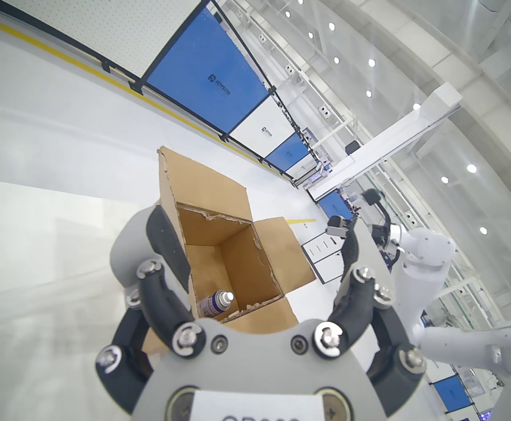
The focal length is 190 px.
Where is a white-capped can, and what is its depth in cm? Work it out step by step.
Position in the image: (215, 304)
Opposite edges: (211, 295), (220, 313)
Apparent size = sqrt((220 - 211)^2 + (313 - 295)^2) = 20 px
True size ≈ 4.0 cm
Distance from the camera = focal length * true size / apparent size = 190 * 4.0 / 20 = 38.0 cm
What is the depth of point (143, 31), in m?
1.56
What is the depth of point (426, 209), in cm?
688.8
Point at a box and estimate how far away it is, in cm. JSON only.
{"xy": [258, 260], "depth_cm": 56.0}
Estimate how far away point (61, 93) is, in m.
1.17
